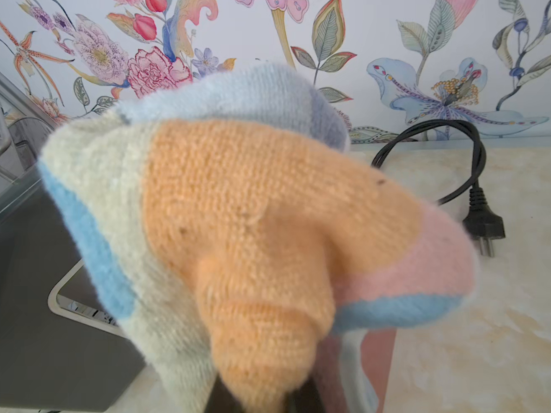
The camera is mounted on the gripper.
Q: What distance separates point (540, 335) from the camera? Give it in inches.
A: 11.5 in
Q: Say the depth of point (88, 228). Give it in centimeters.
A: 6.2 cm
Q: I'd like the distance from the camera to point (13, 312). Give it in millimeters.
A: 235 mm
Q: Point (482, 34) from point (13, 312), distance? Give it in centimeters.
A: 54.3 cm
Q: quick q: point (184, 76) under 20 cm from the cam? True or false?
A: False
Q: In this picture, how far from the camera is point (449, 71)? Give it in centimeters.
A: 36.6 cm
